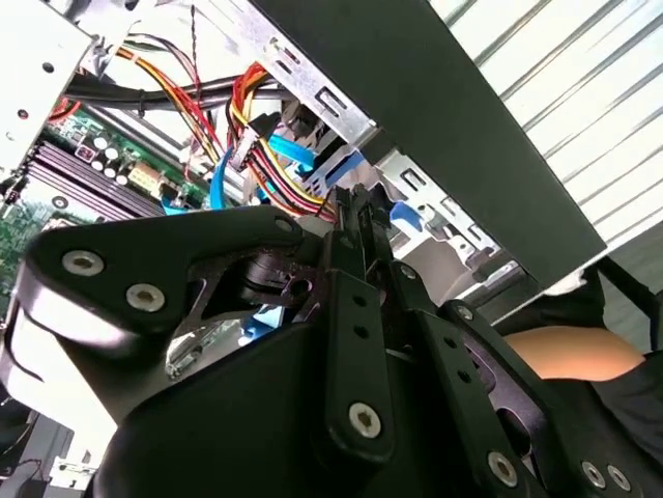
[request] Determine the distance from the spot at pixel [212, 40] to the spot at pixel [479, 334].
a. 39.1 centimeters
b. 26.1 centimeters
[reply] b
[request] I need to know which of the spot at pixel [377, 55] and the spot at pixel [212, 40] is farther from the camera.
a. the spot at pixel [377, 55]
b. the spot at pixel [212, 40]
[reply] b
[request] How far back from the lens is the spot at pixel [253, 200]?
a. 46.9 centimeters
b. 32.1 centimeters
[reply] b
